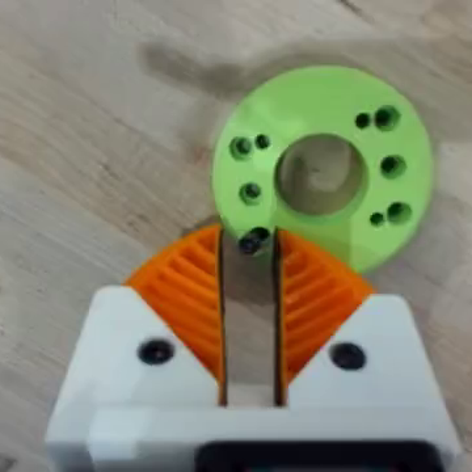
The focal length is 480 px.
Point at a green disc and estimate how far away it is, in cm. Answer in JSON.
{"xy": [321, 98], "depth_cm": 18.6}
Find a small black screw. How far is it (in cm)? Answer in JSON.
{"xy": [155, 352], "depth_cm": 14.5}
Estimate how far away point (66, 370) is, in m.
0.250
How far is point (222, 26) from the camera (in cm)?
20.3
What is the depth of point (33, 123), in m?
0.221
